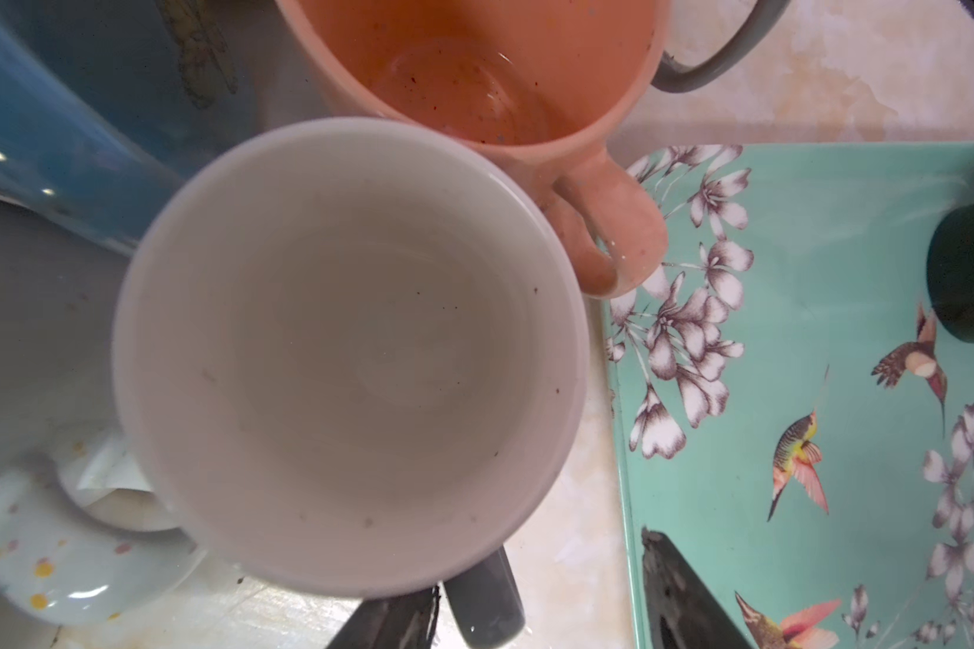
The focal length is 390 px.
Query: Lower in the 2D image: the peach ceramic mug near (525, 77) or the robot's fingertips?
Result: the robot's fingertips
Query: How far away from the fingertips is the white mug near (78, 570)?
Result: about 87 millimeters
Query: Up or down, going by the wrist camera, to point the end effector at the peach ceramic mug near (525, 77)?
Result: up
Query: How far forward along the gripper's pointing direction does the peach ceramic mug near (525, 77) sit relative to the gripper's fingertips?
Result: about 132 millimeters
